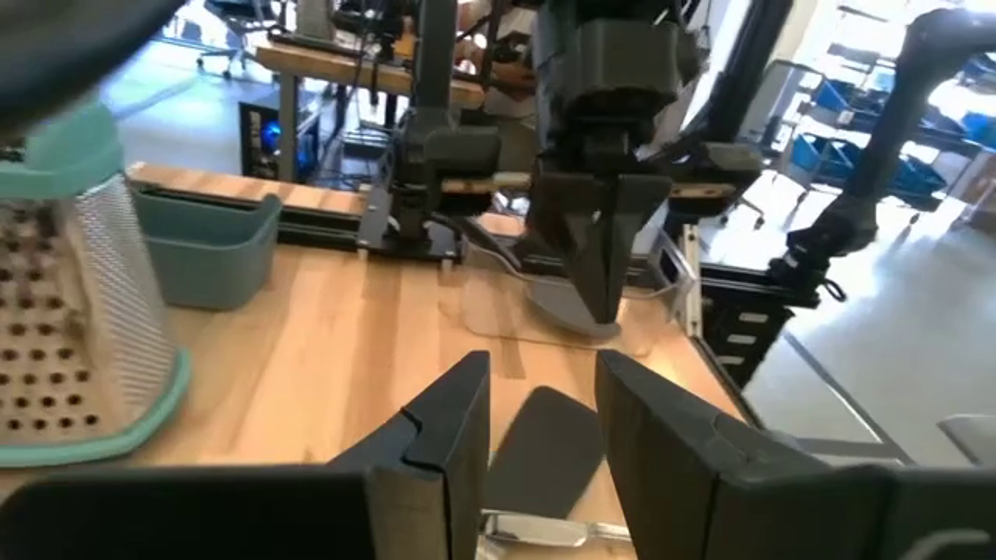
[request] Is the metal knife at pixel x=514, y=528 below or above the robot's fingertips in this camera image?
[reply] below
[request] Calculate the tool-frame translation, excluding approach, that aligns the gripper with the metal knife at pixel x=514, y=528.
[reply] 0.2 centimetres left, 22.9 centimetres down
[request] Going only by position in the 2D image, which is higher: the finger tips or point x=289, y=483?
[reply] the finger tips
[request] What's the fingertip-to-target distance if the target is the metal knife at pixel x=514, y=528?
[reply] 29.2 centimetres
